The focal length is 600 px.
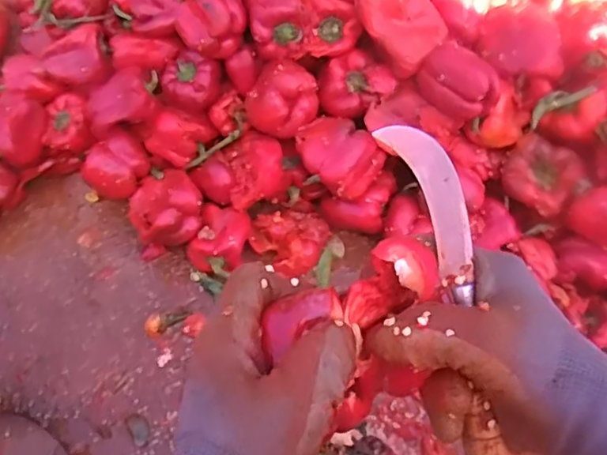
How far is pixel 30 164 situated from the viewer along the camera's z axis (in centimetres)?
83.3

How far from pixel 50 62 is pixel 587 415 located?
809 millimetres

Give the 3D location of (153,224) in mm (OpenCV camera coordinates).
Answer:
(-197, -4, 783)

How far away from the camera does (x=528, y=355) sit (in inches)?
10.27

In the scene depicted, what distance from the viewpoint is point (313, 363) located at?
26.3cm

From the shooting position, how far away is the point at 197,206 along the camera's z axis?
0.792 m

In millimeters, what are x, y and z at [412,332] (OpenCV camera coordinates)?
(50, 48, 274)

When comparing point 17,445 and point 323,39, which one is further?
point 323,39

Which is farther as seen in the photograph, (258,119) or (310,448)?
(258,119)

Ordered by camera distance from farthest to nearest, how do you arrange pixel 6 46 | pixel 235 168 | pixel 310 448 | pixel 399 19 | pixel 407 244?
pixel 6 46
pixel 235 168
pixel 399 19
pixel 407 244
pixel 310 448

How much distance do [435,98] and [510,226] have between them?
0.194m

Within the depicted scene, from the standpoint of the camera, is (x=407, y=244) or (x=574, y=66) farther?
(x=574, y=66)

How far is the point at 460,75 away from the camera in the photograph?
2.313 ft

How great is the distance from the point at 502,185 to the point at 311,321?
564 mm

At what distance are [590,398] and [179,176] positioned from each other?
2.144ft

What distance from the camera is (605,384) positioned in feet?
0.858

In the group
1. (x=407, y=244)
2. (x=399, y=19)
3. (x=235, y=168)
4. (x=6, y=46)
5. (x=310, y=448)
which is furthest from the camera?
(x=6, y=46)

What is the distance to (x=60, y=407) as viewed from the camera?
745 millimetres

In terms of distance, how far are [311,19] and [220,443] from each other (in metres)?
0.634

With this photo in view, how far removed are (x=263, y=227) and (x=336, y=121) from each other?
7.10 inches

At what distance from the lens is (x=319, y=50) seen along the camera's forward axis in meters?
0.772

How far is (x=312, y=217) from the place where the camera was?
2.822ft

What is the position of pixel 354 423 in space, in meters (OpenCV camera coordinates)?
(0.026, 0.101, 0.309)
